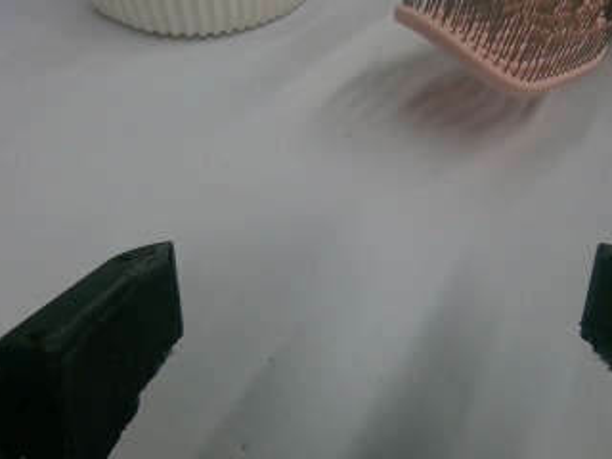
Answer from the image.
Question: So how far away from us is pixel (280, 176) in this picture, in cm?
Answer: Pixel (280, 176) sits about 18.2 centimeters away.

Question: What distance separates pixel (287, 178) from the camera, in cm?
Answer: Pixel (287, 178) sits about 18.2 centimeters away.

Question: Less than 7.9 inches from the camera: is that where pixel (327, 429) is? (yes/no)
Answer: yes

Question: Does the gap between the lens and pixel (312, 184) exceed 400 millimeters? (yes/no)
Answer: no

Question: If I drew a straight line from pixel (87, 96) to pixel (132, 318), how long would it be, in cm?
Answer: That's roughly 17.0 centimeters.

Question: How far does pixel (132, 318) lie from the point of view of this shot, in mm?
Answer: Approximately 75 millimeters.

